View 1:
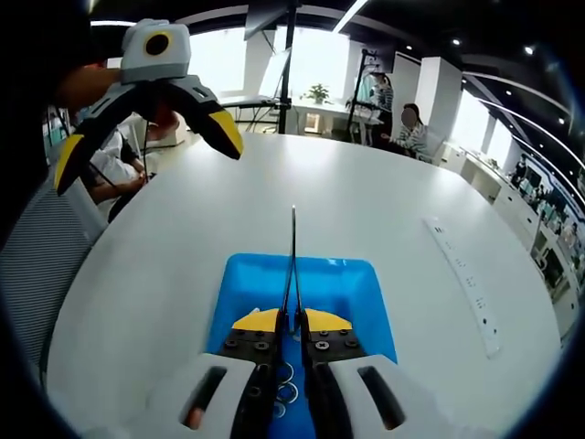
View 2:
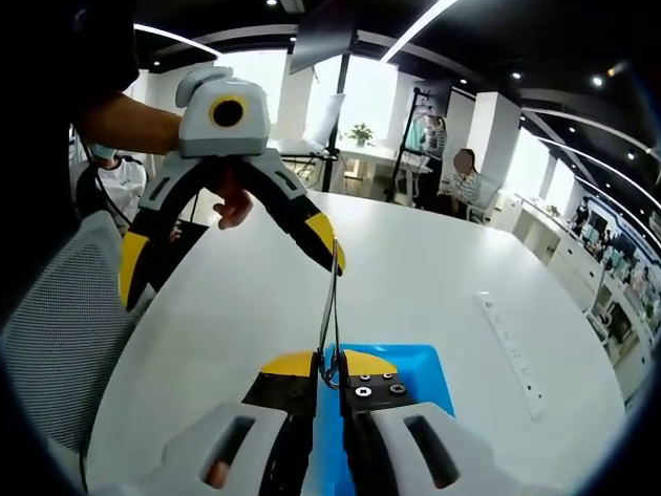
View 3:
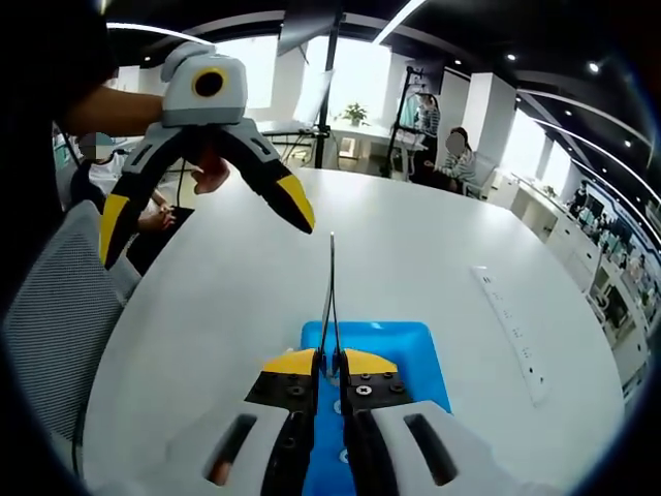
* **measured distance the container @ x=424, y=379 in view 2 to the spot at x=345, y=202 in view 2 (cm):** 57
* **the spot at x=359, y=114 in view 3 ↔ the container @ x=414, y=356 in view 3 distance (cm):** 317
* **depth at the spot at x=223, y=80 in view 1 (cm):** 300
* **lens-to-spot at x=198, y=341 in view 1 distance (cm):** 13
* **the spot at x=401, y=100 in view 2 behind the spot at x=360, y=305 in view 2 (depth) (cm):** 293
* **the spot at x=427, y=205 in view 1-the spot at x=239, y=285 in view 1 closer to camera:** spot at x=239, y=285 in view 1
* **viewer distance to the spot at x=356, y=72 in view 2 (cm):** 302
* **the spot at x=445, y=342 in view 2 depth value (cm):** 28
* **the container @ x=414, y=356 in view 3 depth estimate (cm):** 20
